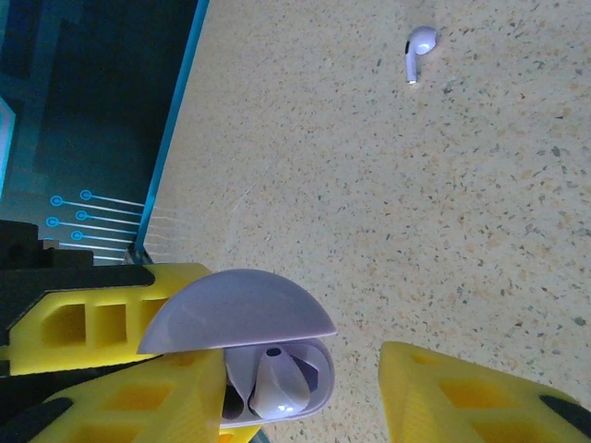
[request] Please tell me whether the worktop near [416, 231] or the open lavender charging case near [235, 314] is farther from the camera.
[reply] The worktop
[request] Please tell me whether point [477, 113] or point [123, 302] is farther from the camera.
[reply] Point [477, 113]
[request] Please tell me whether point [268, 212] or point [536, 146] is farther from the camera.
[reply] Point [268, 212]
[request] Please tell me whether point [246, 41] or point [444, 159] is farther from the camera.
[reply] Point [246, 41]
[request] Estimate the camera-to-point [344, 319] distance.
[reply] 244 mm
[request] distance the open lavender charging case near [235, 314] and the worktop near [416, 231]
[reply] 157 mm
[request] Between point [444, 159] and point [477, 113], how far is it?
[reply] 29 mm
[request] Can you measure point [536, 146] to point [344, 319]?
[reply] 149 mm
